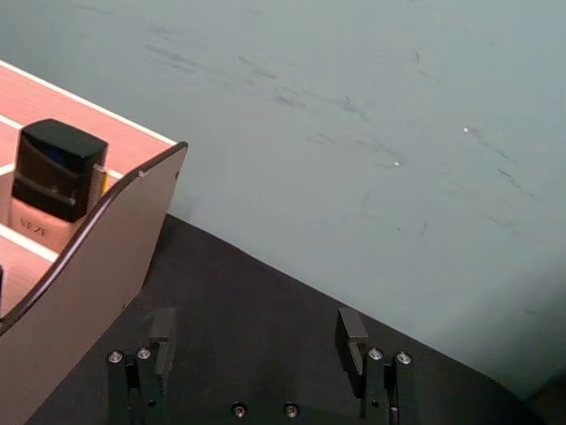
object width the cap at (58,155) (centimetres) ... 3.8
